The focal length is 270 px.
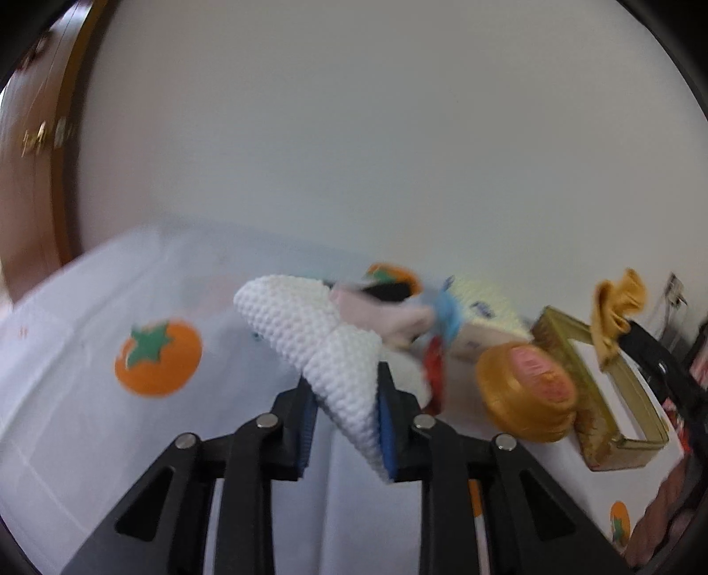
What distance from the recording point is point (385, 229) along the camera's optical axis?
1.435ft

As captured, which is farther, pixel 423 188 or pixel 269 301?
pixel 423 188

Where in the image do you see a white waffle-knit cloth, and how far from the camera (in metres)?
(310,336), 0.113 metres

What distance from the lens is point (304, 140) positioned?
1.229 ft

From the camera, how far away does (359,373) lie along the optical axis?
0.107 m

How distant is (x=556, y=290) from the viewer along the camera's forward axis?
0.441 meters

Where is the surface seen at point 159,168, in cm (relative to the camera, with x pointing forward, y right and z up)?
(40.7, -38.1, 26.7)

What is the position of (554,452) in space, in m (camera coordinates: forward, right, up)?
(0.184, 0.212, -0.156)

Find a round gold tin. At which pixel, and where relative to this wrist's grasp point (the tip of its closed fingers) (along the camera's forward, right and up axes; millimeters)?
[527, 394], offset (41, 142, -40)

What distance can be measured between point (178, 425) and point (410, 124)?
449 mm

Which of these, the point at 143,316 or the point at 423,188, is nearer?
the point at 143,316

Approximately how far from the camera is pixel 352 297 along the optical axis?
209mm

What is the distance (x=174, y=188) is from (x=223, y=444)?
0.541 m

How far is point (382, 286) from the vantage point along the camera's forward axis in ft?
0.927

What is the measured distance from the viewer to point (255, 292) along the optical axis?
0.381ft

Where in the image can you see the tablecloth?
(89, 420)

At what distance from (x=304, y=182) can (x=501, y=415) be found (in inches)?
16.36

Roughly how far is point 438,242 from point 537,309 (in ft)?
0.901

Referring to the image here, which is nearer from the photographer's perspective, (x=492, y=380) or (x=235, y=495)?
(x=235, y=495)

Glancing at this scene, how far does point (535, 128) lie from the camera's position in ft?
0.959
